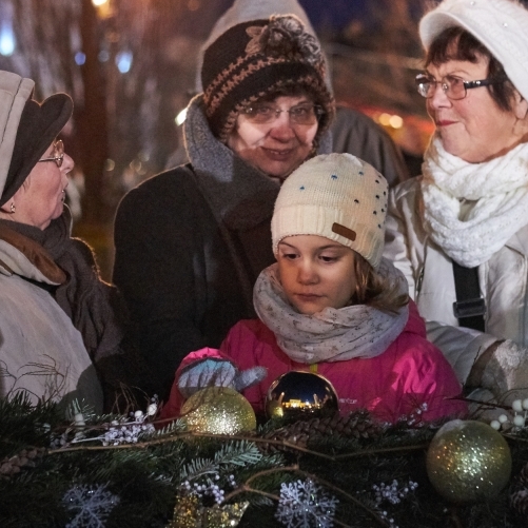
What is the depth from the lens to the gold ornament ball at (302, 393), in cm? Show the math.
Edges: (266, 397), (337, 397)
True span across the view ~ 16.5 cm
Apparent span = 337 - 266 = 71 px
Focal length ~ 1180 px
Distance = focal length * true span / apparent span = 1180 * 16.5 / 71 = 274.2 cm
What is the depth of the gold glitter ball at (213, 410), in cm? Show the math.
Edges: (180, 411), (254, 412)
True span across the view ~ 17.0 cm
Apparent span = sqrt((254 - 180)**2 + (412 - 411)**2) = 74 px
Distance = focal length * true span / apparent span = 1180 * 17.0 / 74 = 271.1 cm
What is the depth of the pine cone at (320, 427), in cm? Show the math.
Edges: (267, 437), (381, 423)
True span across the view ~ 25.4 cm
Apparent span = sqrt((381 - 267)**2 + (437 - 423)**2) = 115 px
Distance = focal length * true span / apparent span = 1180 * 25.4 / 115 = 260.6 cm
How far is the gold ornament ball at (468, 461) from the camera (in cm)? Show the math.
Edges: (425, 461), (512, 461)
True span across the view ~ 18.1 cm
Apparent span = 512 - 425 = 87 px
Distance = focal length * true span / apparent span = 1180 * 18.1 / 87 = 245.5 cm
